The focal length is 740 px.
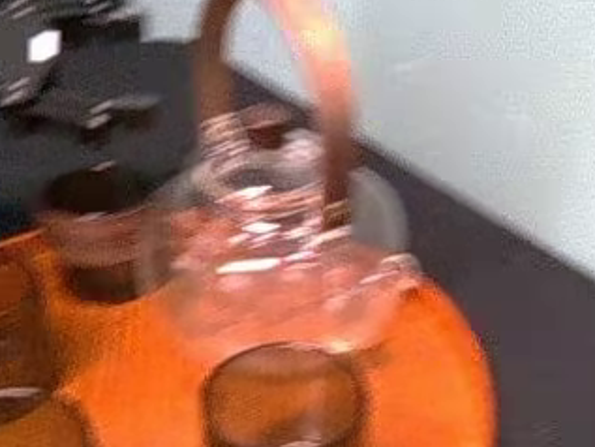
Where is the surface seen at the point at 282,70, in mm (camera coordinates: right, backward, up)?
(-13, -758, 151)

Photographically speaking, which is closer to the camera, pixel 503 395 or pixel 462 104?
pixel 503 395

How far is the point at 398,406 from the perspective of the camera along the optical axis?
1.195ft

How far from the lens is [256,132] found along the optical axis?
0.375 m

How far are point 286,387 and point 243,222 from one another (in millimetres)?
88

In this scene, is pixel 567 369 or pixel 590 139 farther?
pixel 590 139

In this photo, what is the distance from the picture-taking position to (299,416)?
309mm

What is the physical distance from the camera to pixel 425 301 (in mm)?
430

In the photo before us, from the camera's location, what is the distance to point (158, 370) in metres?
0.399

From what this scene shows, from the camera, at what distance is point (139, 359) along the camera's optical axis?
407mm

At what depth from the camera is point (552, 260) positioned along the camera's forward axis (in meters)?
0.483

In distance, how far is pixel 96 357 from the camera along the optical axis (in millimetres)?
411

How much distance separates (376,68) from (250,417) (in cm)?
38.4

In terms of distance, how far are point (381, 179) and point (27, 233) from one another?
0.264m

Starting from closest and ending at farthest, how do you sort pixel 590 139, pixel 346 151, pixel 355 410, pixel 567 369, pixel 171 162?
pixel 355 410 < pixel 346 151 < pixel 567 369 < pixel 590 139 < pixel 171 162

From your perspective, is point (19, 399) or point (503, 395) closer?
point (19, 399)

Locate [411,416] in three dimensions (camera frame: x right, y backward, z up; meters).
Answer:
(0.057, -0.357, -0.095)

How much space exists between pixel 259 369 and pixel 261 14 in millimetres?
530

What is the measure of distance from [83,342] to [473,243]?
0.852 feet

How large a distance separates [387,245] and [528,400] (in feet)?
0.355

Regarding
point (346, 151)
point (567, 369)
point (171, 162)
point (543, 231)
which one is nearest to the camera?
point (346, 151)

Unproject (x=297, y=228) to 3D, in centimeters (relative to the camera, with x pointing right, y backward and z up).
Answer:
(0.1, -35.4, -0.3)

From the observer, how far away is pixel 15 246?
50.6 centimetres
